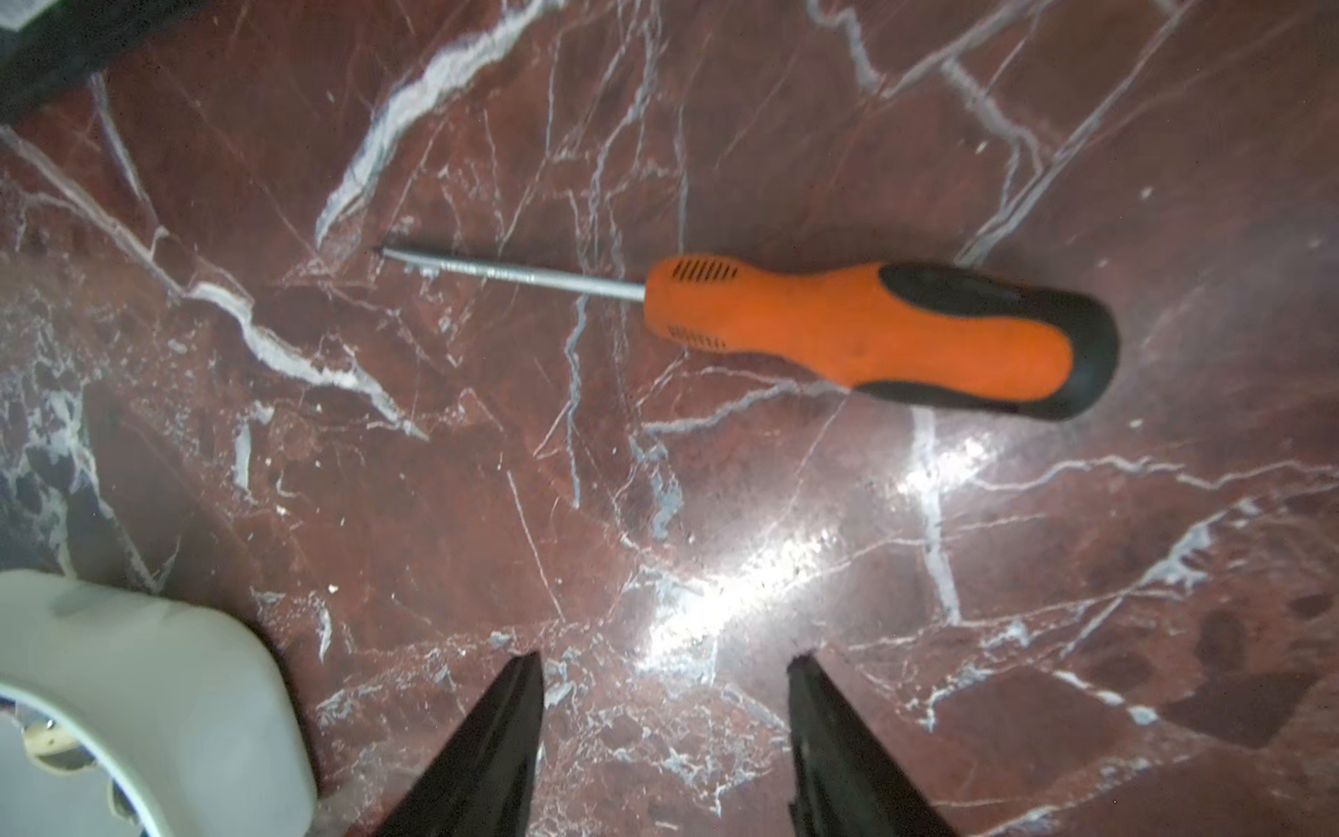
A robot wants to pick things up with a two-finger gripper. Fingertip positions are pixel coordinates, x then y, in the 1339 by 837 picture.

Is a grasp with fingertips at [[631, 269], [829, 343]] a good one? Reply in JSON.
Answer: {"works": false, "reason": "finger_hits_object"}

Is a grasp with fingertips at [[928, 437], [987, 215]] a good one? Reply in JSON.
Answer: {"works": true}

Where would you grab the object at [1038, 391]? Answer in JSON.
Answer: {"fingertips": [[828, 423], [862, 204]]}

